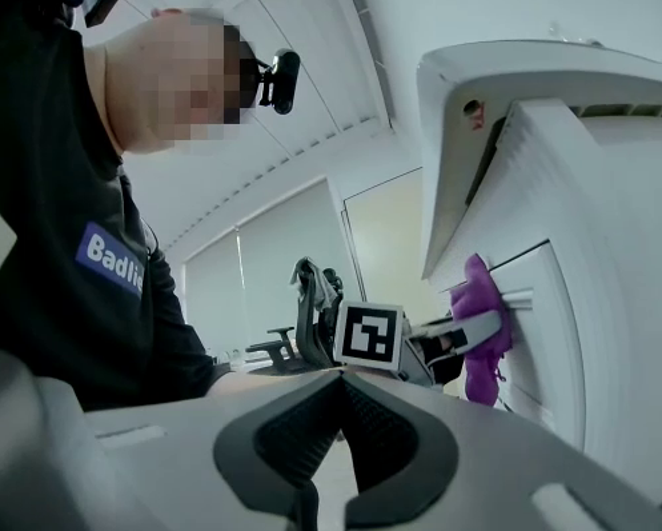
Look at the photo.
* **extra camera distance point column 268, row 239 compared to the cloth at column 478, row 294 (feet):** 9
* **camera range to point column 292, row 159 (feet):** 9
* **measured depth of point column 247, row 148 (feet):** 8
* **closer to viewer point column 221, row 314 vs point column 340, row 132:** point column 340, row 132
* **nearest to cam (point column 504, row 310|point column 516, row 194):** point column 516, row 194
